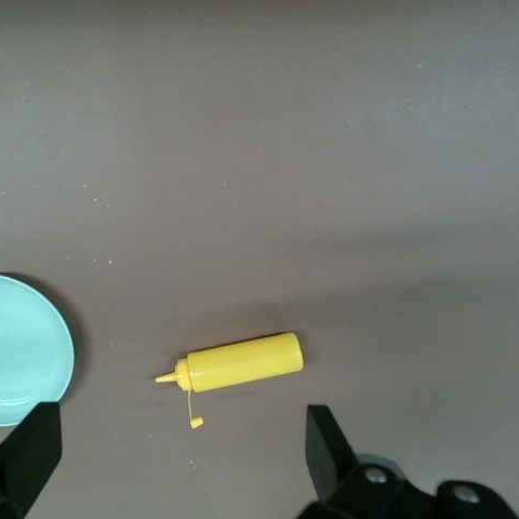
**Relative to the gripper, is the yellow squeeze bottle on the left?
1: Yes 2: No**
2

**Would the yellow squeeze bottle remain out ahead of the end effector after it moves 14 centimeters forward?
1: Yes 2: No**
1

